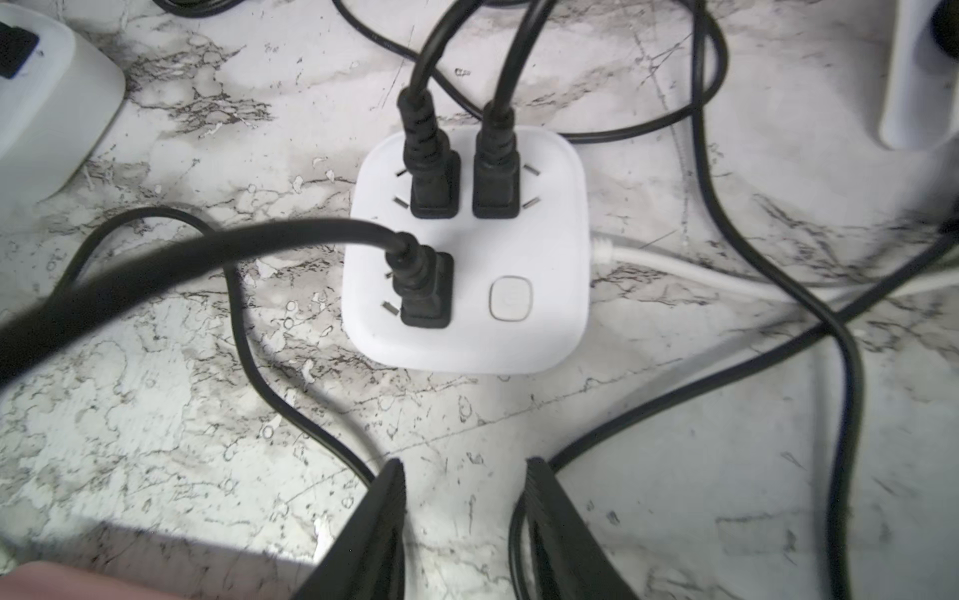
| axial distance tip to the power strip at (470, 241) | 6.6 centimeters |
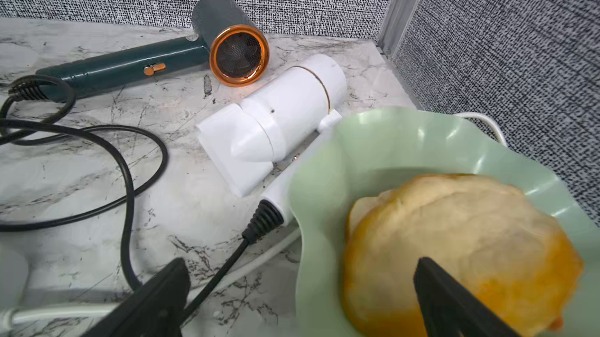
| axial distance tip to the green plate at (376, 142) | 13.6 centimeters |
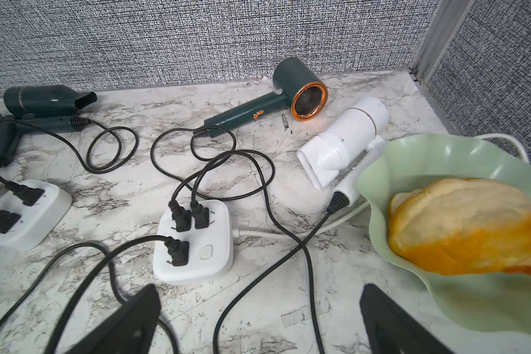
| axial distance tip to the green plate at (421, 150) | 22.3 centimeters |
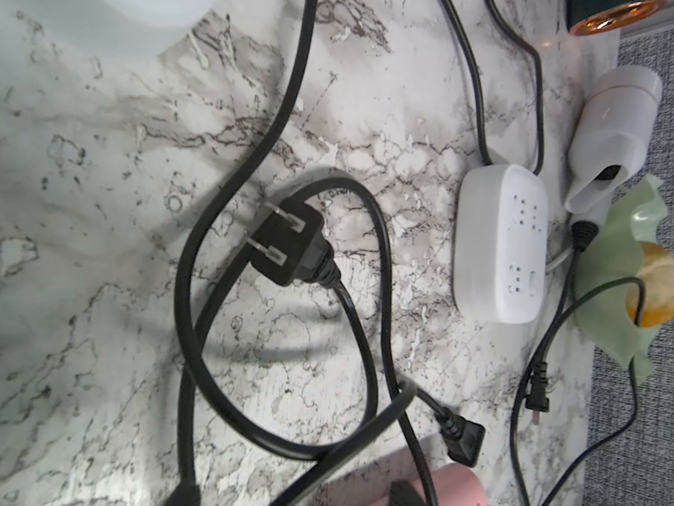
| axial distance tip to the loose black plug at (288, 249) | 6.4 centimeters |
